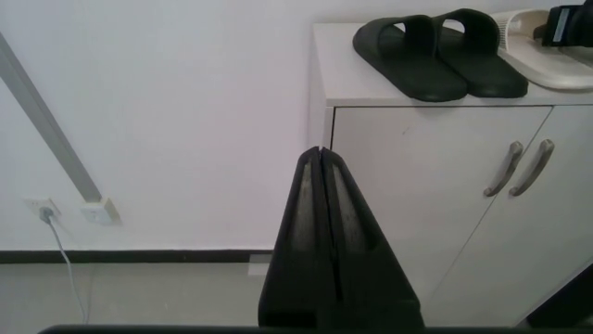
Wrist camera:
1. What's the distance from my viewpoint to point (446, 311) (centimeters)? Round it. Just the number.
57
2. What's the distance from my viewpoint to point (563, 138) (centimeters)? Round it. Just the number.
29
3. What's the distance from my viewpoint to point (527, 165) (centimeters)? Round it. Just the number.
31
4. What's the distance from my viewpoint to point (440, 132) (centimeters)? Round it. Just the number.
28
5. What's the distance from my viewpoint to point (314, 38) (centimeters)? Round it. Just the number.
38
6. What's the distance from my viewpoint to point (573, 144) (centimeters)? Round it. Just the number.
30
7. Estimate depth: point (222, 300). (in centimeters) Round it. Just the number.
75
